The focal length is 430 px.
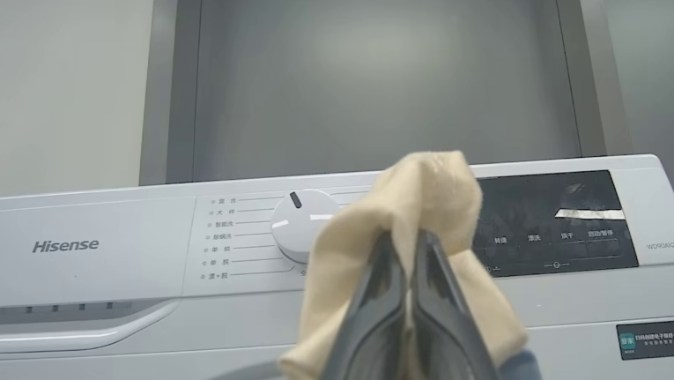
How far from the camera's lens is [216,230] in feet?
1.160

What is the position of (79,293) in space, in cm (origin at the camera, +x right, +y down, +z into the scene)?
(-18.6, 7.6, 35.2)

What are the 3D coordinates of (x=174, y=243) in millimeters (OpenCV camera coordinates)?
(-121, 41, 355)

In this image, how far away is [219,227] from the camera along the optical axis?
35.4 centimetres

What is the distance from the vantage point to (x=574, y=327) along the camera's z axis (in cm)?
28.0

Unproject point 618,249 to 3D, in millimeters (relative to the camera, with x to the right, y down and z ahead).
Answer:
(209, 45, 291)

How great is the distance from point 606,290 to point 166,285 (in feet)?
1.055

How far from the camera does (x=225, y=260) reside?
343 mm

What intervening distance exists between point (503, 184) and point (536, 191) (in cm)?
2.6

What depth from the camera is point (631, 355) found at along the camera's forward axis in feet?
0.877

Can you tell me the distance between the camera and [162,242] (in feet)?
1.173

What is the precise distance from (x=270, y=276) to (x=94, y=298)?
5.08 inches

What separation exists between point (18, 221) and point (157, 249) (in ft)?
0.392

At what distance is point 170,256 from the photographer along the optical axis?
35.2cm

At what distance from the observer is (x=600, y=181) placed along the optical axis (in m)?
0.316

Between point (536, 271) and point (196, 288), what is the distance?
0.248m

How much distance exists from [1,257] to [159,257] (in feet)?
0.413

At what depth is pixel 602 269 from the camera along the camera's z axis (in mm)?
289

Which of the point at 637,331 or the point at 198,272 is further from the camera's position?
the point at 198,272
